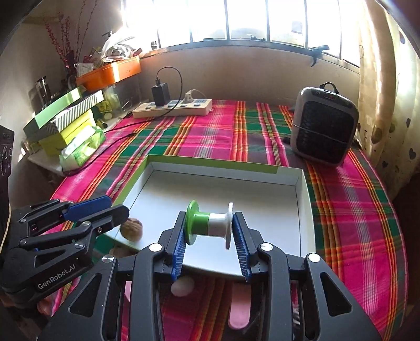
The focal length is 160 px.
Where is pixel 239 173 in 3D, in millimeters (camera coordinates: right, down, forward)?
(43, -3, 229)

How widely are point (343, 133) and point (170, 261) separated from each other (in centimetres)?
28.2

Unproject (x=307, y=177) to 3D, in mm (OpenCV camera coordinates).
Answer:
(162, 3, 232)

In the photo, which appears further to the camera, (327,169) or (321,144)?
(327,169)

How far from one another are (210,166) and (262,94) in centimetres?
42.7

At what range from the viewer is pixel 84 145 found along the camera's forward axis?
0.309 metres

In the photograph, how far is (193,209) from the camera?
0.112m

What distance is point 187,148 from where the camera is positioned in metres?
0.308

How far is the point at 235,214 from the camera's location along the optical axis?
11.2 centimetres

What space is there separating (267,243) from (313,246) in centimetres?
8.8

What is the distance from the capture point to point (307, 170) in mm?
242

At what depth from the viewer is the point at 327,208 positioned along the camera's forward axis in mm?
186

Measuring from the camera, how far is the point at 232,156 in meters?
0.279

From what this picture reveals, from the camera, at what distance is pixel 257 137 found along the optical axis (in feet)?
1.049

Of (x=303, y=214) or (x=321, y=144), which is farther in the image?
(x=321, y=144)

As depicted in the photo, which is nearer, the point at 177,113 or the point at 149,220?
the point at 149,220

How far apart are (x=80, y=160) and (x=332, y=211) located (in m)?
0.503

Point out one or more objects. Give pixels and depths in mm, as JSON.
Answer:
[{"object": "black charger", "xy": [161, 94], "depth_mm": 419}, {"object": "power strip", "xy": [189, 111], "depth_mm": 415}, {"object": "walnut", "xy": [131, 229], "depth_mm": 163}, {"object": "small grey heater", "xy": [325, 126], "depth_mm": 199}, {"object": "tissue pack", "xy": [81, 147], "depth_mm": 302}, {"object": "small spool", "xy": [210, 224], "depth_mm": 103}]
